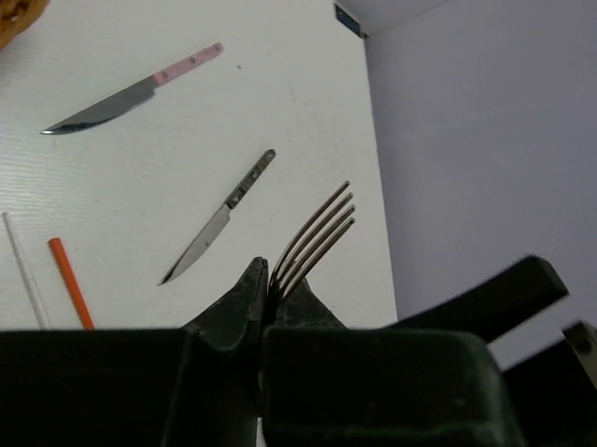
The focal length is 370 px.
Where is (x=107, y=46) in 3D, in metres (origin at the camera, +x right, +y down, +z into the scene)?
(-0.167, -0.164, 0.328)

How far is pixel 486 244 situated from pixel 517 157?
0.557ft

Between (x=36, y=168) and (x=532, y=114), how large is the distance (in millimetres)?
749

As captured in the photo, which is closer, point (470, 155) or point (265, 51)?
point (265, 51)

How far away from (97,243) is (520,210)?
0.689 metres

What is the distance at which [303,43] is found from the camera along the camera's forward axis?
586mm

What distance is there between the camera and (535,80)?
2.121 ft

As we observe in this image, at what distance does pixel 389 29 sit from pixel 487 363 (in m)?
0.913

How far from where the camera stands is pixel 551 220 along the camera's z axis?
0.641m

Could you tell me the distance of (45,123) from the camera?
282mm

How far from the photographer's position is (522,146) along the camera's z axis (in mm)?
662

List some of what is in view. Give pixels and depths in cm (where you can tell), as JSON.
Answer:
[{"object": "silver tines", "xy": [317, 235]}, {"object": "pink-handled knife", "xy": [131, 93], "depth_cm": 34.1}, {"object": "dark-handled knife", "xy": [219, 219], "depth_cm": 41.0}]

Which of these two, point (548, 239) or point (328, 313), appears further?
point (548, 239)

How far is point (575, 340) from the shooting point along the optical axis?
149mm

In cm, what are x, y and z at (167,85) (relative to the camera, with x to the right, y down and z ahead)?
(-12.8, -14.6, 37.4)

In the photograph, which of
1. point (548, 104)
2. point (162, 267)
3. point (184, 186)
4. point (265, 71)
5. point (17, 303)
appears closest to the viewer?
point (17, 303)

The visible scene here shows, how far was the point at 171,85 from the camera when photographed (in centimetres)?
37.8

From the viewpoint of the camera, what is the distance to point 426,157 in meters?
0.764
